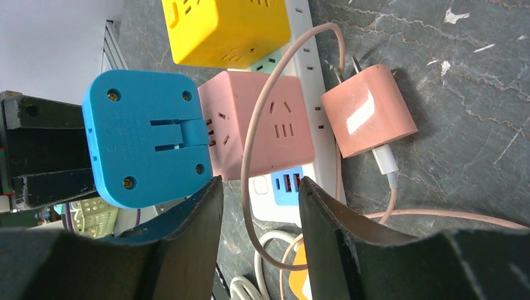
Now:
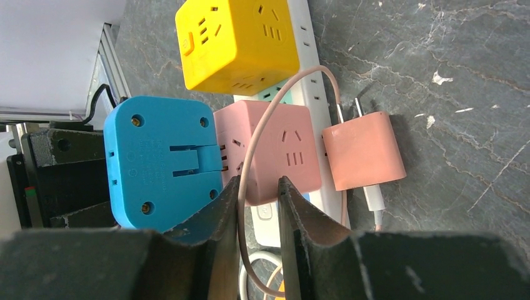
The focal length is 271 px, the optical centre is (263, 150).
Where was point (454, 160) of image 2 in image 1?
[475, 108]
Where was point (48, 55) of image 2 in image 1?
[56, 58]
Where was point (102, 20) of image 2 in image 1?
[104, 17]
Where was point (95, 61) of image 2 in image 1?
[102, 60]
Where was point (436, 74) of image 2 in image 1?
[449, 11]
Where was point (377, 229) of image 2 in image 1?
[392, 193]
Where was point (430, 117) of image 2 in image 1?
[445, 63]
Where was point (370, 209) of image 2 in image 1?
[382, 173]
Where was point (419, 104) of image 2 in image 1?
[431, 49]
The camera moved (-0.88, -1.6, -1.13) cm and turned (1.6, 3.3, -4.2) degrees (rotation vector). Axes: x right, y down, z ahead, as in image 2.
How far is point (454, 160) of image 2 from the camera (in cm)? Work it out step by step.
Match in image 1: (475, 108)
Lens distortion: small
With the camera's turn undone = (475, 108) rotated by (-1.6, -3.3, 4.2) degrees = (452, 132)
Disparity in y = 132 - 160 = -28 px
Pixels from centre = 132 - 150 = -18 px
Depth = (focal length * move down - pixels from centre * move ahead) / disparity = (271 * (-1.6) - (-18) * (-1.13)) / (-28) = (-433.6 - 20.34) / (-28) = -453.94 / (-28) = 16.2 cm
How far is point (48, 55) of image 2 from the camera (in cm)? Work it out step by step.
Match in image 1: (56, 58)
Lens distortion: small
With the camera's turn undone = (56, 58) rotated by (-1.6, -3.3, 4.2) degrees = (40, 46)
Disparity in y = 46 - 55 = -9 px, too small to triangulate
Estimated depth ~ 59.9 cm
